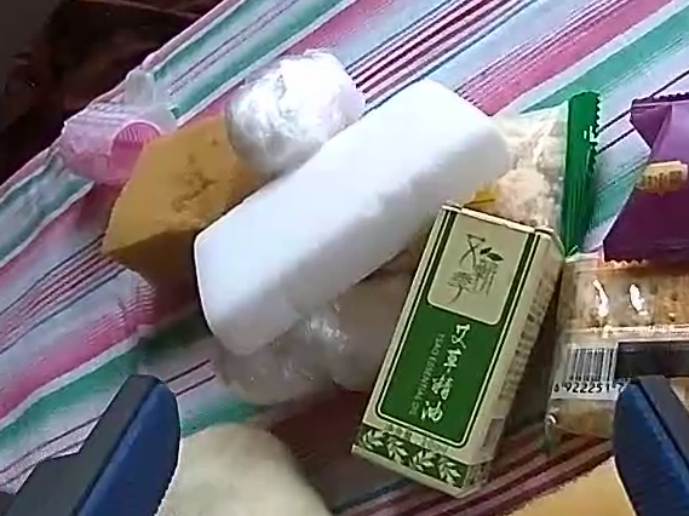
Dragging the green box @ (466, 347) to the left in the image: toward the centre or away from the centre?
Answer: Toward the centre.
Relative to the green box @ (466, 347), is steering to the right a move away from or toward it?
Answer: Toward.
